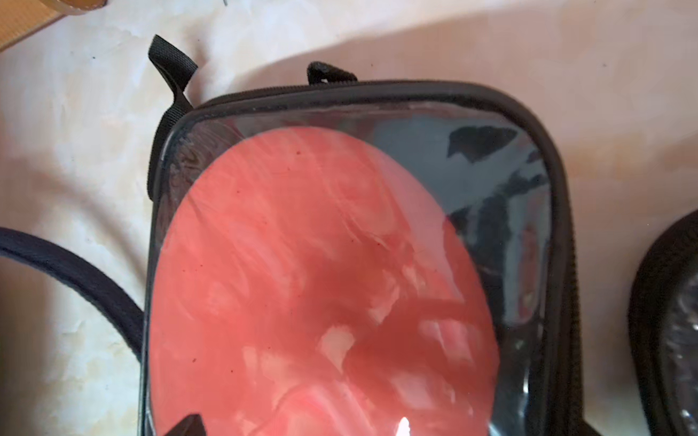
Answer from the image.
Q1. How far into the scene is the spot at <375, 302>, counting from the camera?
Options: 10.0 centimetres | 18.0 centimetres | 5.5 centimetres
A1. 10.0 centimetres

Q2. What's the camera's distance to the spot at <100, 332>?
Options: 22.4 centimetres | 12.5 centimetres
A2. 22.4 centimetres

Q3. Which of the spot at <258, 189> and the spot at <472, 133> is at the front, depth-wise?
Options: the spot at <258, 189> | the spot at <472, 133>
A3. the spot at <472, 133>

Q4. If you measured from the camera, would the spot at <418, 236> or the spot at <399, 8> be closer?
Options: the spot at <418, 236> | the spot at <399, 8>
A4. the spot at <418, 236>

Q5. From this vantage point, how far off is the spot at <169, 98>?
Options: 20.0 centimetres | 35.7 centimetres
A5. 20.0 centimetres

Q6. I want to know how far the spot at <100, 332> is from the spot at <169, 98>.
Options: 3.1 centimetres | 13.6 centimetres | 5.1 centimetres | 8.3 centimetres
A6. 13.6 centimetres

Q7. The spot at <375, 302> is how far from the spot at <258, 189>?
Options: 10.5 centimetres | 5.3 centimetres
A7. 5.3 centimetres

